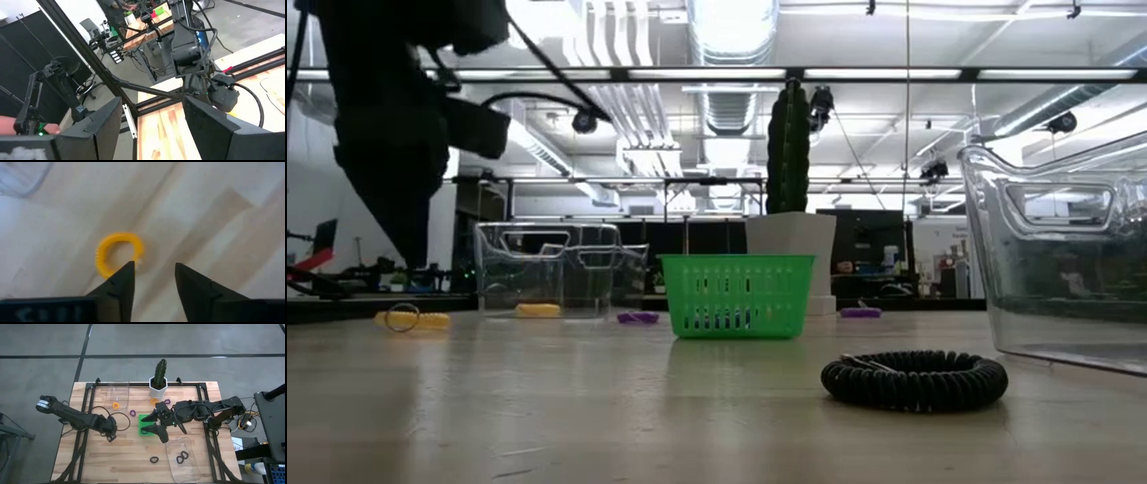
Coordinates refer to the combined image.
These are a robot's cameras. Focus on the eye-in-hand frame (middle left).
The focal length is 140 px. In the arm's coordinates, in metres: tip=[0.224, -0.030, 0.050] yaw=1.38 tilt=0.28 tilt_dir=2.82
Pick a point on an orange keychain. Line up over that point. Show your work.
Orange keychain: at (119, 254)
Spot straight below the gripper: (151, 257)
Offset right in the picture ≈ -0.035 m
Offset up in the picture ≈ 0.002 m
Picture right, in the arm's axes = (cos(yaw), sin(yaw)) = (cos(1.38), sin(1.38)) = (0.190, 0.982)
Picture up, in the arm's axes = (-sin(yaw), cos(yaw)) = (-0.982, 0.190)
Move = offset right × picture right + offset up × picture up = -0.035 × (0.190, 0.982) + 0.002 × (-0.982, 0.190) = (-0.009, -0.034) m
Target = tip + move = (0.224, -0.030) + (-0.009, -0.034) = (0.215, -0.064) m
Distance to move = √((-0.009)² + (-0.034)²) = 0.035 m
Lined up already (within 0.02 m)? 0.035 ≥ 0.02, so no
